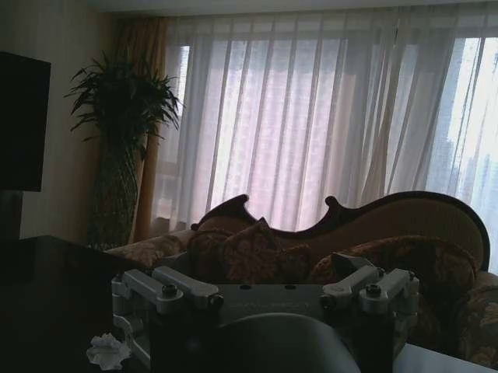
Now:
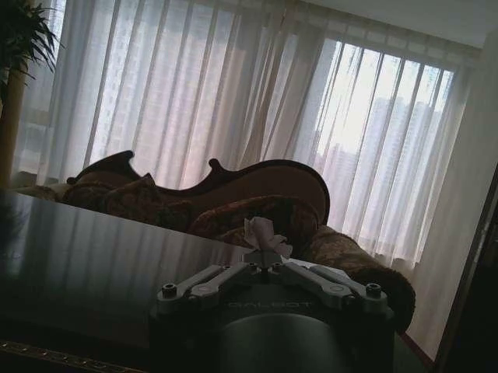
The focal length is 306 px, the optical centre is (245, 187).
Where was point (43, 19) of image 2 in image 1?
[169, 87]
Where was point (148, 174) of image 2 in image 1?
[262, 218]
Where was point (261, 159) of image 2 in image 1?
[386, 191]
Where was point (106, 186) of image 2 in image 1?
[223, 232]
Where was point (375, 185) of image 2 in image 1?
out of view
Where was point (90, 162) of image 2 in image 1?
[211, 205]
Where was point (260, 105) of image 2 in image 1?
[378, 129]
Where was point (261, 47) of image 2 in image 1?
[374, 66]
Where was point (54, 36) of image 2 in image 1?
[177, 100]
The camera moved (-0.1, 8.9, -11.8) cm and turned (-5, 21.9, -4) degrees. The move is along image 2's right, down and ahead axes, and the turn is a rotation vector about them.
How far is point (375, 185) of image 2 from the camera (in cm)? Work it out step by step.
Same point in image 1: out of view, so can't triangulate
Estimated depth ≈ 267.2 cm
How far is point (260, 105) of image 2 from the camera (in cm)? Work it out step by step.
Same point in image 1: (378, 129)
Lens distortion: small
Corrected for the turn = (378, 129) rotated by (5, -21.9, 4) degrees = (259, 112)
Parallax in y = 112 - 105 = 7 px, too small to triangulate
Estimated depth ≈ 256.5 cm
